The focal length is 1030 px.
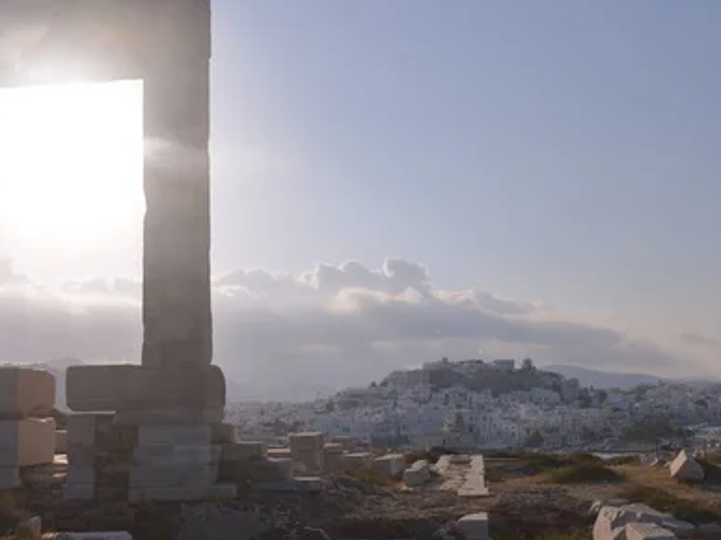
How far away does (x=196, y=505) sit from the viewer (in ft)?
39.8

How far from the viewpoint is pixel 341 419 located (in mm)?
54274

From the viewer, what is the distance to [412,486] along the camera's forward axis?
1723cm

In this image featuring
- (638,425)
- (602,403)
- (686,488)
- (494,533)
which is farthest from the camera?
(602,403)

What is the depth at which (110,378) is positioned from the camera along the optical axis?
503 inches

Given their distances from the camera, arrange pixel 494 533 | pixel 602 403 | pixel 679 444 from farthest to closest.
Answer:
pixel 602 403 → pixel 679 444 → pixel 494 533

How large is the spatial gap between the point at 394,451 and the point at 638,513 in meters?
14.1

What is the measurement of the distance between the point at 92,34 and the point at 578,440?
35.9m

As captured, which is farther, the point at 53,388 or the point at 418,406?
the point at 418,406

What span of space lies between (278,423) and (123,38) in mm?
29797

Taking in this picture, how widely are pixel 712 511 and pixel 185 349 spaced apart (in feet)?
23.3

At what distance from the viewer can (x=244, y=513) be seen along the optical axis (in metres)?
11.8

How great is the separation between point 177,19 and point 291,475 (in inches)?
234

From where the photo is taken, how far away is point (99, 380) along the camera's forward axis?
12.8m

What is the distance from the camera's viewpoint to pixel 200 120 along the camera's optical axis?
13051mm

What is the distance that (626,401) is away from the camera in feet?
248

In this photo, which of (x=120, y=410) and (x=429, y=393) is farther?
(x=429, y=393)

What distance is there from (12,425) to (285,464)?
11.2ft

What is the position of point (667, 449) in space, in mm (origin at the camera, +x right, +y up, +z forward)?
(8018, -4689, 26654)

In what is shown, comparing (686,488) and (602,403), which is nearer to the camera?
(686,488)

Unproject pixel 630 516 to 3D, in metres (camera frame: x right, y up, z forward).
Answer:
(3.11, -2.84, 11.74)

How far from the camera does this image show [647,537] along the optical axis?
10302mm

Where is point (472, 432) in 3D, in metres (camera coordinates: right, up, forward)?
(5.43, -7.92, 49.91)
